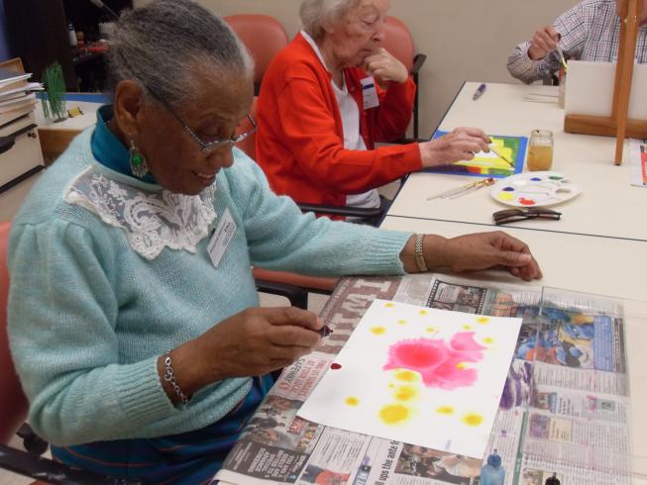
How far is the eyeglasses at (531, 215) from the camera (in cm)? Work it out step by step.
Edge pixels: (492, 218), (560, 212)
True span ≈ 16.0 cm
Span in the image = √((560 − 492)² + (218 − 212)²) = 68 px
Focal length ≈ 680 px
Distance = focal length × true span ÷ span in the image = 680 × 16.0 ÷ 68 = 160.0 cm
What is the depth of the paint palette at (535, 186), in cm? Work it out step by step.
Edge pixels: (490, 189), (580, 189)
True span ≈ 23.4 cm
Span in the image = 580 − 490 = 90 px
Distance = focal length × true span ÷ span in the image = 680 × 23.4 ÷ 90 = 176.8 cm
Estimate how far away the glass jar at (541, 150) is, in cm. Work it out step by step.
Edge pixels: (542, 129), (538, 171)
True span ≈ 11.7 cm
Span in the image = √((542 − 538)² + (171 − 129)²) = 42 px
Distance = focal length × true span ÷ span in the image = 680 × 11.7 ÷ 42 = 189.4 cm
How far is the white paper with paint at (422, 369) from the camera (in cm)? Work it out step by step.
Edge pixels: (330, 364), (501, 400)
True span ≈ 27.5 cm
Span in the image = √((501 − 330)² + (400 − 364)²) = 175 px
Distance = focal length × true span ÷ span in the image = 680 × 27.5 ÷ 175 = 106.9 cm
